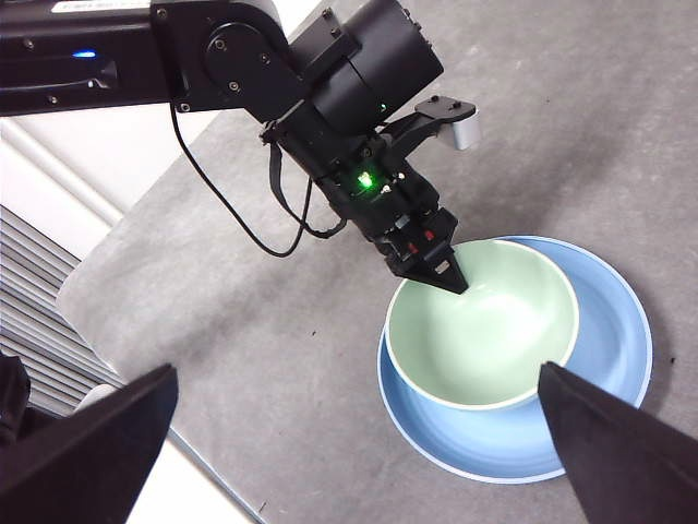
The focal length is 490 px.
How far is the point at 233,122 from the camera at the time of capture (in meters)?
0.821

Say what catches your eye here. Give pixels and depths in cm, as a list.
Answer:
- white wall (120, 164): 136.9 cm
- blue plate (611, 377): 34.3 cm
- green bowl (480, 317): 38.9 cm

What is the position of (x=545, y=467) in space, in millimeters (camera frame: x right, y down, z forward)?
(122, 134, 320)

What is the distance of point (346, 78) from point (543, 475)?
27.2cm

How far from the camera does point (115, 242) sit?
29.72 inches

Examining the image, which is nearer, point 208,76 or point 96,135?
point 208,76

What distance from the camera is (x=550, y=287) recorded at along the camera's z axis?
0.356 m

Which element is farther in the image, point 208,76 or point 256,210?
point 256,210

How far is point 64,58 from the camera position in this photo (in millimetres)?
248

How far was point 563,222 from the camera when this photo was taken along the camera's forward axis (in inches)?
17.13

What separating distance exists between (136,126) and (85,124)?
123mm

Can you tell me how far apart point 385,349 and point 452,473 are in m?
0.104

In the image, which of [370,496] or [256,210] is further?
[256,210]

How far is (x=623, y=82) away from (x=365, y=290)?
0.334m

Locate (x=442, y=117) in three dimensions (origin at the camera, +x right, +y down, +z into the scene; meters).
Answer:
(0.053, -0.090, 0.310)

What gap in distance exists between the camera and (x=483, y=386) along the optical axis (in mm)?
358

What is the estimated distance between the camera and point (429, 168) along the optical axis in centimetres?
54.9

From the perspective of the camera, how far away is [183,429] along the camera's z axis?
1.599 feet
